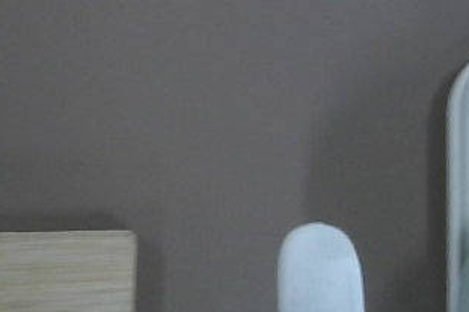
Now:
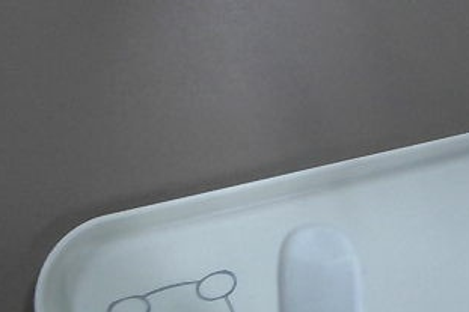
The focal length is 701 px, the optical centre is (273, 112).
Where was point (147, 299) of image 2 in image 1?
out of view
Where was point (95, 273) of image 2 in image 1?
out of view
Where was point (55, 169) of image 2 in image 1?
out of view
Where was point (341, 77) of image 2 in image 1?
out of view
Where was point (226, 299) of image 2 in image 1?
out of view
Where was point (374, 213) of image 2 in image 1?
out of view
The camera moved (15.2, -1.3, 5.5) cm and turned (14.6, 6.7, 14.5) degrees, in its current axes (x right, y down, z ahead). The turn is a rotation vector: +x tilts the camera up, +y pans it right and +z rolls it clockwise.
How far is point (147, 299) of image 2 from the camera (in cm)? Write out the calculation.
Same point in image 1: out of view, so can't triangulate
Depth by eye ≈ 31.4 cm
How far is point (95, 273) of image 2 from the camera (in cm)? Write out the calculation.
Same point in image 1: out of view, so can't triangulate
Depth by eye ≈ 31.0 cm
